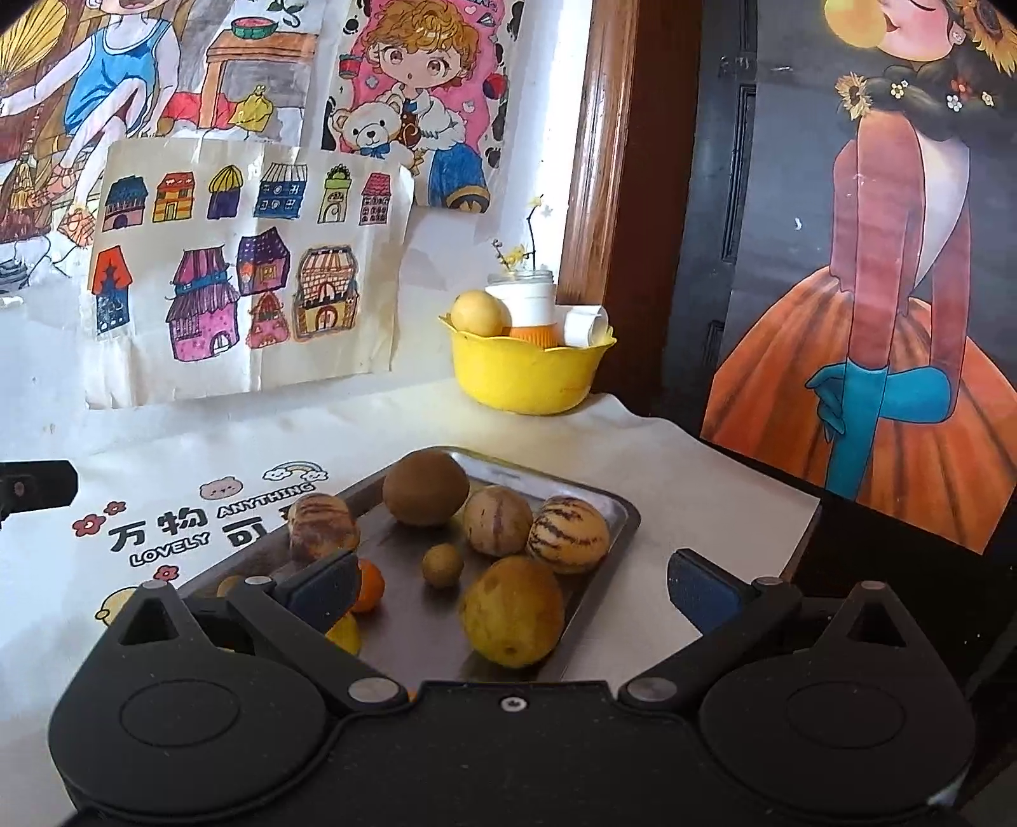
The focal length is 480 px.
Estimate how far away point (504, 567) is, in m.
0.23
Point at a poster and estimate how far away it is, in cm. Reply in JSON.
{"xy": [418, 96], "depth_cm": 45.9}
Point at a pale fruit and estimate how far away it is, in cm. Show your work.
Position in the image: (478, 314)
Opposite edges: (452, 306), (505, 320)
Span in the image = √((505 − 452)² + (320 − 306)²) = 55 px
Physical span ≈ 6.0 cm
Distance = focal length × physical span ÷ span in the image = 480 × 6.0 ÷ 55 = 52.4 cm
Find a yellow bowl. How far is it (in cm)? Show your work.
Position in the image: (510, 375)
Opposite edges: (453, 362), (594, 374)
Span in the image = √((594 − 453)² + (374 − 362)²) = 142 px
Physical span ≈ 16.6 cm
Distance = focal length × physical span ÷ span in the image = 480 × 16.6 ÷ 142 = 56.1 cm
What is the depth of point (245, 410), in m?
0.46
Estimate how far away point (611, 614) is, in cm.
27.9
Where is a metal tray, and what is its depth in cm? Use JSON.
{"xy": [414, 641], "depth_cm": 24.3}
